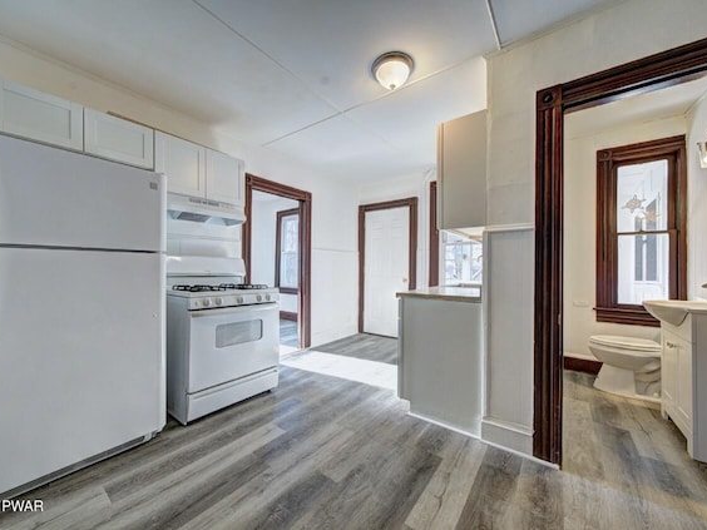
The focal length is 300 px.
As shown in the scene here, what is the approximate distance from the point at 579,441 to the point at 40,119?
3767mm

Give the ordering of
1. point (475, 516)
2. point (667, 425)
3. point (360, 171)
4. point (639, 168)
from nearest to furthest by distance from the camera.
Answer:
point (475, 516), point (667, 425), point (639, 168), point (360, 171)

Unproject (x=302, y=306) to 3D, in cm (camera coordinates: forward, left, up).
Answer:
(408, 70, -57)

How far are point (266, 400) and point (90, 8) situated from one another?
109 inches

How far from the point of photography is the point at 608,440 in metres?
1.90

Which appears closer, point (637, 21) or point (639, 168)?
point (637, 21)

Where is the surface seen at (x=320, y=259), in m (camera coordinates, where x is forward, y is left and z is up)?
(4.28, 0.48, 0.07)

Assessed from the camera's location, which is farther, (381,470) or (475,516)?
(381,470)

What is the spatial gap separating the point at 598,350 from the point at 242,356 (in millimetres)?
3028

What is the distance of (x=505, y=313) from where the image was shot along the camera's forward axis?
180 cm

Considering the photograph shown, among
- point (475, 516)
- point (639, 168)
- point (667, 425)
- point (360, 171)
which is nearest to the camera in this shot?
point (475, 516)

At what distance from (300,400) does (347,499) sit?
45.1 inches

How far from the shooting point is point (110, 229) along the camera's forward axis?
168 centimetres

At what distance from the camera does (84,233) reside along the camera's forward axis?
159 centimetres

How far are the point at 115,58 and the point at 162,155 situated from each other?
632 millimetres

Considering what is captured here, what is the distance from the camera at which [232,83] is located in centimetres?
225

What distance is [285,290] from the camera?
624 cm

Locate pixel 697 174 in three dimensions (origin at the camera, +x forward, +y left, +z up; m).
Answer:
(2.47, -2.83, 0.74)

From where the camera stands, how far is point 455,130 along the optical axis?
6.68 ft

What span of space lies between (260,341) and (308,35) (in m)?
2.22

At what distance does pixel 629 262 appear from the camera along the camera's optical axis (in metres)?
3.00

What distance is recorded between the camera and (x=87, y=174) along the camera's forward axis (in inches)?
63.6

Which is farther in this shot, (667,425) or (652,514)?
(667,425)
